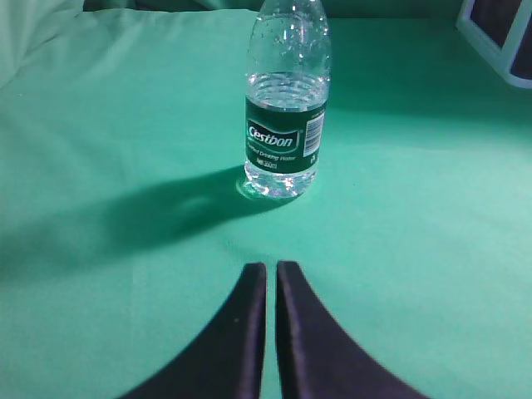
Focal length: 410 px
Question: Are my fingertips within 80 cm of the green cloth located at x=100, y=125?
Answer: yep

